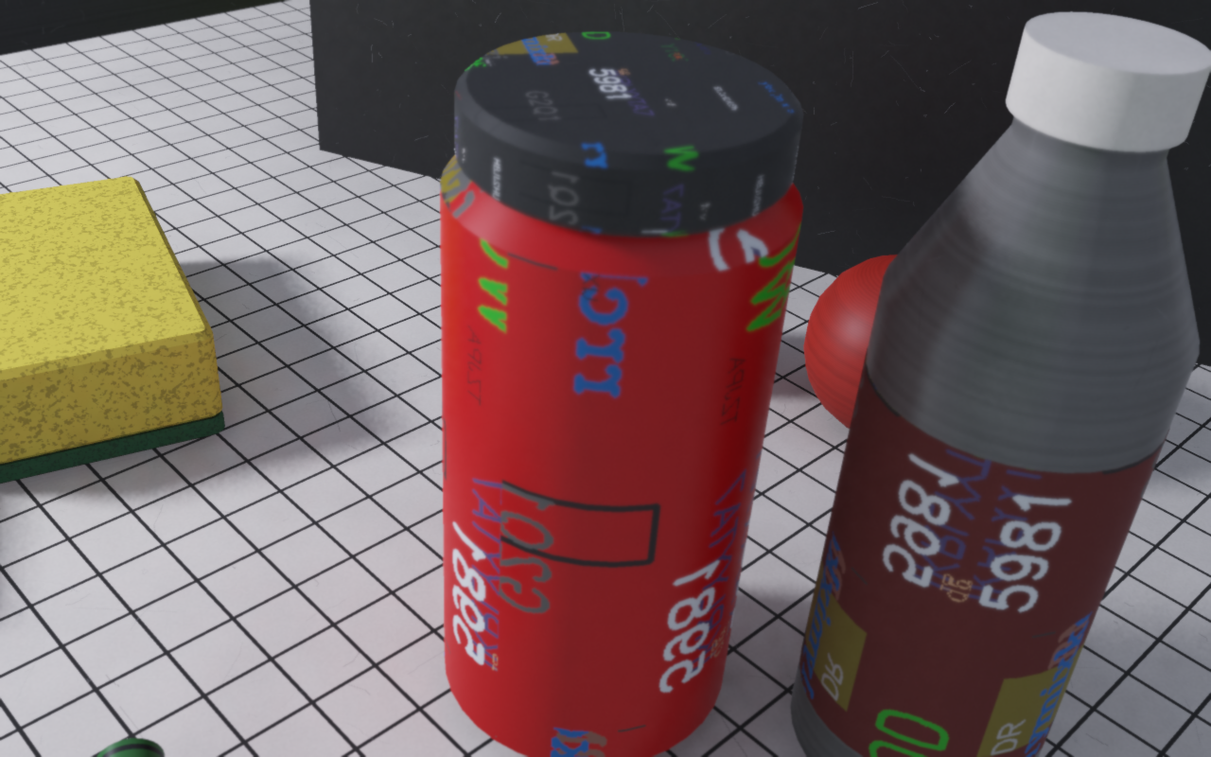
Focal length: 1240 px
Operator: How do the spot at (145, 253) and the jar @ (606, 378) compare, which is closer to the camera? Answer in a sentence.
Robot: Out of the spot at (145, 253) and the jar @ (606, 378), closest to the camera is the jar @ (606, 378).
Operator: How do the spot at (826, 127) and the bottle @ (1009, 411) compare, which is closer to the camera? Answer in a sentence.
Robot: Out of the spot at (826, 127) and the bottle @ (1009, 411), closest to the camera is the bottle @ (1009, 411).
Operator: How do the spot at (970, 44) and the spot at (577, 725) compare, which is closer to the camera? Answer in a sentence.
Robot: Out of the spot at (970, 44) and the spot at (577, 725), closest to the camera is the spot at (577, 725).
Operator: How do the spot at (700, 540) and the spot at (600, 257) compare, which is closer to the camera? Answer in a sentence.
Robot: Out of the spot at (700, 540) and the spot at (600, 257), closest to the camera is the spot at (600, 257).
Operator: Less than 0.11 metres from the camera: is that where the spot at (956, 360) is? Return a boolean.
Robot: False
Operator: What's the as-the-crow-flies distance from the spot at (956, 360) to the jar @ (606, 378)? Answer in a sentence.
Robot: The 3D distance between the spot at (956, 360) and the jar @ (606, 378) comes to 0.061 metres.
